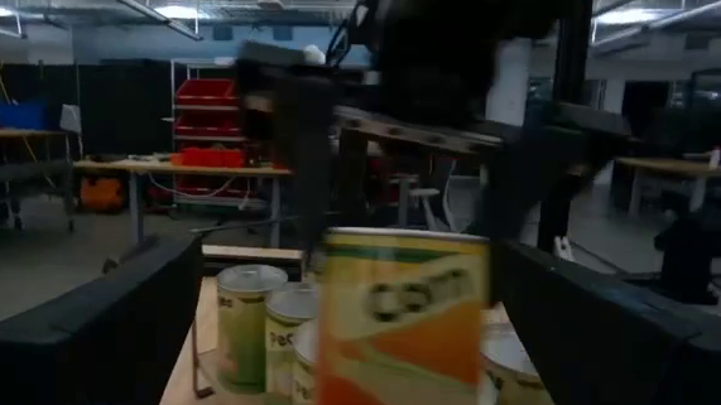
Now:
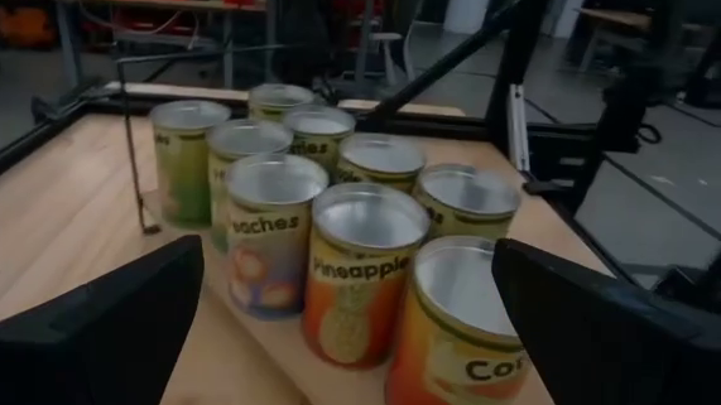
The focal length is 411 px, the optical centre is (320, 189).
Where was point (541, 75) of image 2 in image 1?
[587, 221]
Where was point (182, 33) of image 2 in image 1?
[234, 195]
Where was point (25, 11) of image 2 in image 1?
[104, 182]
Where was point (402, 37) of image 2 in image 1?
[440, 192]
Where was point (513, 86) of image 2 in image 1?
[557, 238]
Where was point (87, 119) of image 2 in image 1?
hidden
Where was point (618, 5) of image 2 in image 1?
[653, 153]
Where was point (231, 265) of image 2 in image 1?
out of view
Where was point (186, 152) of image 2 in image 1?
[246, 314]
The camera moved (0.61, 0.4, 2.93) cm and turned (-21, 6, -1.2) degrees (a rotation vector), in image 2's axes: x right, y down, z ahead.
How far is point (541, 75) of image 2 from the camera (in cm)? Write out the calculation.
In image 1: (587, 221)
Lens distortion: small
With the camera's turn undone = (587, 221) rotated by (21, -6, 1.2) degrees = (538, 75)
Shift in x = 538 − 541 = -3 px, too small to triangulate
Estimated depth ≈ 459.4 cm
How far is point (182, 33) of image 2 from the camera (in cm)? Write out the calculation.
In image 1: (234, 195)
Lens distortion: small
With the camera's turn undone = (234, 195) rotated by (21, -6, 1.2) degrees = (182, 33)
Shift in x = 182 − 182 = 0 px, too small to triangulate
Estimated depth ≈ 341.9 cm
